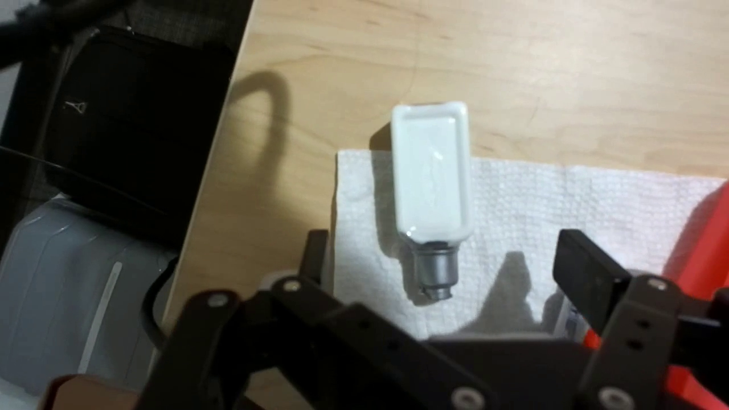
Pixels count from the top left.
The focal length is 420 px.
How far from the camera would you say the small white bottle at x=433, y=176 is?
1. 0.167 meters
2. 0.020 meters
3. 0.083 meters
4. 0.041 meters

1. 0.167 meters

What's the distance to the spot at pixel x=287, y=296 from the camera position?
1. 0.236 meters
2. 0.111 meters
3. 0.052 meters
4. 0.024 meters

2. 0.111 meters

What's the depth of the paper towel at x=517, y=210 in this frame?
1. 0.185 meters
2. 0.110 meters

1. 0.185 meters

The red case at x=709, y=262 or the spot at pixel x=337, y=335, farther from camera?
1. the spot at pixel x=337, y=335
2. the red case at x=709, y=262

2. the red case at x=709, y=262

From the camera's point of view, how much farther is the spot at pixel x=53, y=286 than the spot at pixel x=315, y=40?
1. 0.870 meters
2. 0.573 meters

2. 0.573 meters

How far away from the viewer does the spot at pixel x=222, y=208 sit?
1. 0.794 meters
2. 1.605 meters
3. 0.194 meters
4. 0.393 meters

3. 0.194 meters

